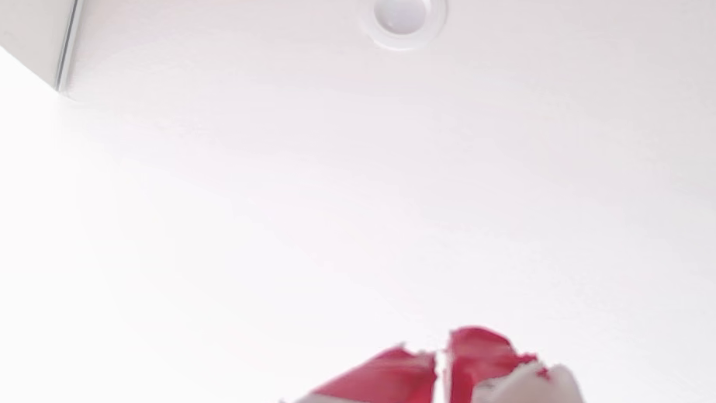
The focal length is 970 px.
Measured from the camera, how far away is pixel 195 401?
59.7 cm

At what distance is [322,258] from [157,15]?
0.206 meters

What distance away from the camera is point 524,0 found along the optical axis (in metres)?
0.628

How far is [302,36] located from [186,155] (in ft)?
0.364

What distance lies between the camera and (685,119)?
23.83 inches

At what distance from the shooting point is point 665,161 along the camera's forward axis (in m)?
0.601

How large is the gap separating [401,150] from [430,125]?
0.082 feet

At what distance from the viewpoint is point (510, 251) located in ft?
1.965

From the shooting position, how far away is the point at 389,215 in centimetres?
60.8

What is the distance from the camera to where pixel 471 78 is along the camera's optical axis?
2.037ft

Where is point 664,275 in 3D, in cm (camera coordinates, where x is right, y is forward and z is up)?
(19.6, 58.9, -4.9)

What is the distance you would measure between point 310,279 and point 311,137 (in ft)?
0.304

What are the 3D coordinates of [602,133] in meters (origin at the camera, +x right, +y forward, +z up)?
(0.159, 0.608, 0.043)

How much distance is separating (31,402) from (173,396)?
104 mm

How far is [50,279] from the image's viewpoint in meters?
0.619

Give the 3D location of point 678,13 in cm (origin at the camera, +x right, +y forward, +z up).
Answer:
(22.1, 61.9, 12.8)

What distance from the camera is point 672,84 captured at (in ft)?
2.002

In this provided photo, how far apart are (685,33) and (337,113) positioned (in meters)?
0.244
